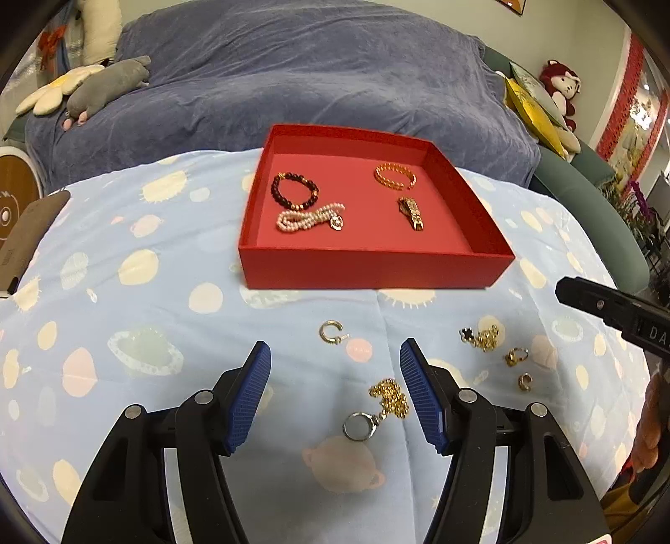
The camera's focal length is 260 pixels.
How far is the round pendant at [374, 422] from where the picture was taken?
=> Approximately 15.5 centimetres.
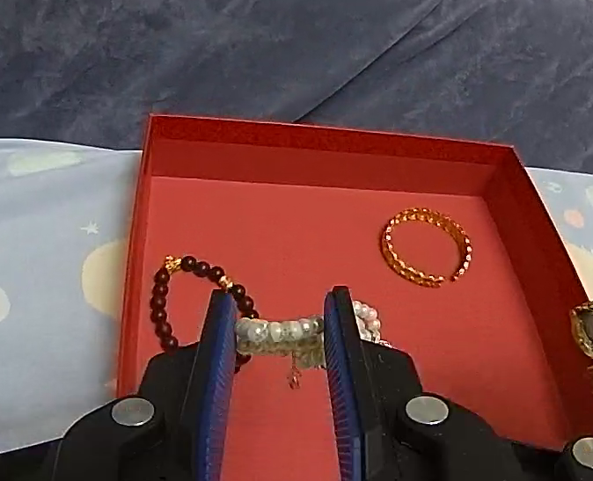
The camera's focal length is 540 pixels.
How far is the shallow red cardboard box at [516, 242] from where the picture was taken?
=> Approximately 33.9 centimetres.
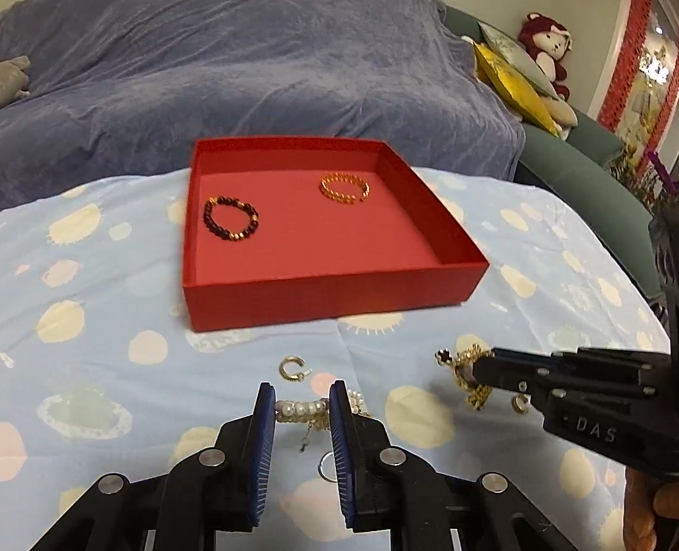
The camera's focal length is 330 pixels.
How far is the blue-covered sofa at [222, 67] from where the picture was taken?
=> Approximately 83.2 centimetres.
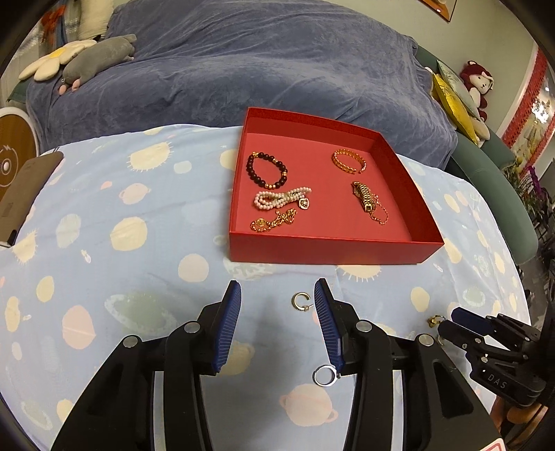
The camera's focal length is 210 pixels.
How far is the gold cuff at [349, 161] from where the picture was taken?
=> Approximately 33.3 centimetres.
